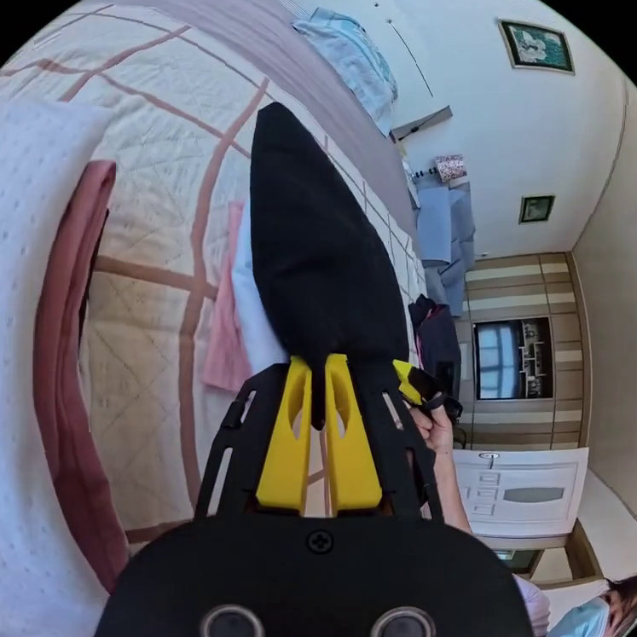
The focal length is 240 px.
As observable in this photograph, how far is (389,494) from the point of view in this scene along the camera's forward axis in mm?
55

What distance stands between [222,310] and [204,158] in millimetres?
159

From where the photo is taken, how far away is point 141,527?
9.4 cm

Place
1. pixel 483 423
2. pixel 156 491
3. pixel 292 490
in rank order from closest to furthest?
pixel 292 490 → pixel 156 491 → pixel 483 423

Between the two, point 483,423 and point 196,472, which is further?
point 483,423

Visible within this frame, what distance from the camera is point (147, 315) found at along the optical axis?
0.142 meters

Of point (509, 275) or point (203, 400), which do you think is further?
point (509, 275)

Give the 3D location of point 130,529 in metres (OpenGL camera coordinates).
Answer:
(-0.130, -0.137, -0.087)

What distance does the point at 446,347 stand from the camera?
843 mm

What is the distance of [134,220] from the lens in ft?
0.458

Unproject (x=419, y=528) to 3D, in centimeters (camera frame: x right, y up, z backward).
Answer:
(2.6, -4.9, -4.0)

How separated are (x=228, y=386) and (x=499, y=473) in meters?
2.566

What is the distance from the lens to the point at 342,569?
0.107 ft

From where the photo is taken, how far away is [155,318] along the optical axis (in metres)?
0.147

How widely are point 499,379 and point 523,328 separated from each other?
882 mm

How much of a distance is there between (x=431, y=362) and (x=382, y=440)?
821 millimetres

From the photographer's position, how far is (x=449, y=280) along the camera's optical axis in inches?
121.19

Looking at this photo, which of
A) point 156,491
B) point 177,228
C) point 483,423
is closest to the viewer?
point 156,491

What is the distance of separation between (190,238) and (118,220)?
0.061 meters

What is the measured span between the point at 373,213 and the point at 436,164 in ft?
6.067

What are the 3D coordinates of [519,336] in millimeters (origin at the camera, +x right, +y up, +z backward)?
(3084, -136, -2924)

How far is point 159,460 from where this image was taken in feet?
0.409

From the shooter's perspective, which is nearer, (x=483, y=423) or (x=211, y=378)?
(x=211, y=378)
